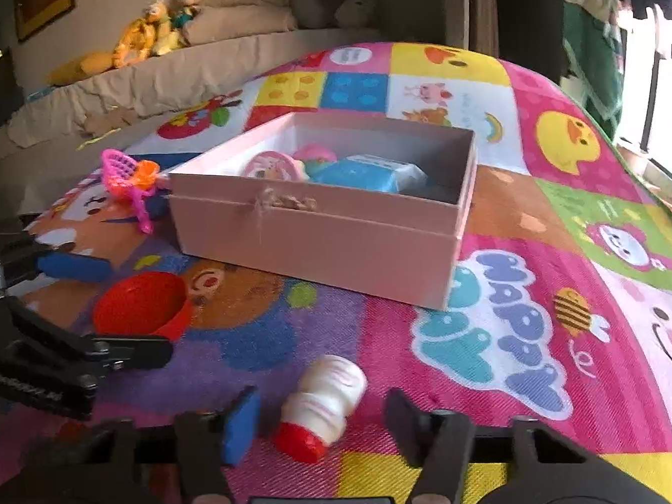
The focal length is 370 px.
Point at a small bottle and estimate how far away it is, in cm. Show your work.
Position in the image: (325, 407)
Endpoints: (290, 456), (349, 360)
Span in the image = sqrt((349 - 290)**2 + (456 - 360)**2) = 113 px
True span ~ 4.3 cm
Depth = focal length * true span / span in the image = 370 * 4.3 / 113 = 14.1 cm
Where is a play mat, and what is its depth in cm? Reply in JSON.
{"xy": [540, 317], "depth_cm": 20.8}
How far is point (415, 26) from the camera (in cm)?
100.9
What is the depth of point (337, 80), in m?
0.511
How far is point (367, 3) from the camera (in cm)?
100.4
